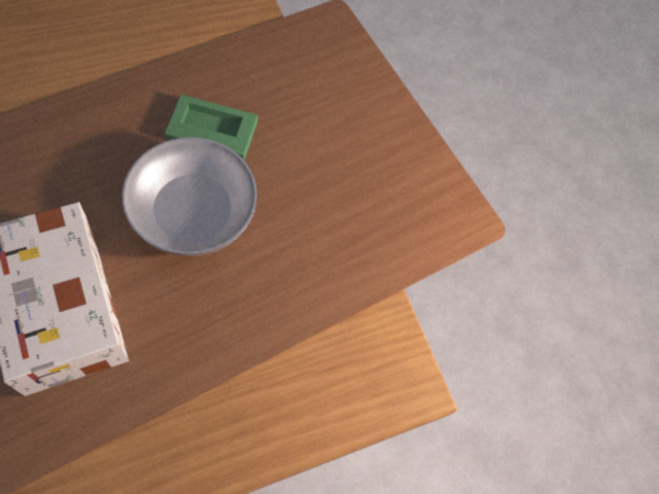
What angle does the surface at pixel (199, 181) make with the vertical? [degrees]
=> ~90°.
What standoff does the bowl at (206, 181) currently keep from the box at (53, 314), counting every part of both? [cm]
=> ~3.2 centimetres.
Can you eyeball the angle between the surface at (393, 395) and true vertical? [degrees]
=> ~90°.
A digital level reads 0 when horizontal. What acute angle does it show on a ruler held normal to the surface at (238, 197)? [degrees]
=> ~54°.
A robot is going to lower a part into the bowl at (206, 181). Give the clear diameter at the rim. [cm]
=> ~11.3 centimetres.
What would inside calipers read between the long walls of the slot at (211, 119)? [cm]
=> ~2.4 centimetres.
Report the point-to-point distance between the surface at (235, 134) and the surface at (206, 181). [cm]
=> ~6.2 centimetres.
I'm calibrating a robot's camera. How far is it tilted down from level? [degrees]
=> ~65°.
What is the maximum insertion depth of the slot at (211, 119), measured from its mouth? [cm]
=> ~1.1 centimetres.
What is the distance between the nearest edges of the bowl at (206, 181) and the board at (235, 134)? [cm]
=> ~1.2 centimetres.
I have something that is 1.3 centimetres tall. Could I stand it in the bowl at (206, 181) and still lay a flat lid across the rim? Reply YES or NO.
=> YES.
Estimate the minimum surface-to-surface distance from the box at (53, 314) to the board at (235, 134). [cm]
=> ~11.3 centimetres.
